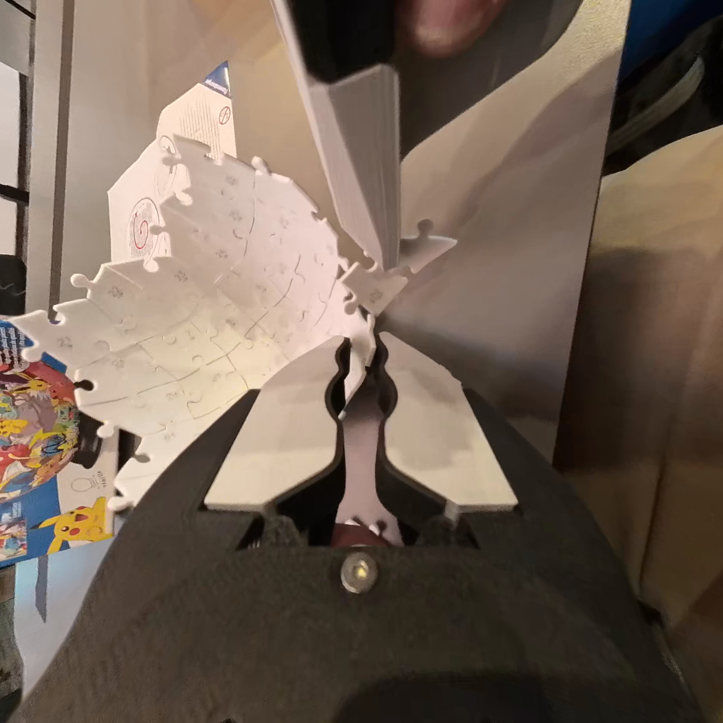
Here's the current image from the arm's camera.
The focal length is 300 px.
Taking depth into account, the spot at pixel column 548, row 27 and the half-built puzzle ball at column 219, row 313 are 15.6 centimetres apart.
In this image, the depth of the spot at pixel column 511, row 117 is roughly 11.6 centimetres.
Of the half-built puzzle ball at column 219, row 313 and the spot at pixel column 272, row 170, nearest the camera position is the half-built puzzle ball at column 219, row 313.
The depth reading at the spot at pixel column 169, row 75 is 25.2 centimetres.
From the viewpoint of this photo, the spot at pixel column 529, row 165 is 11.2 centimetres away.
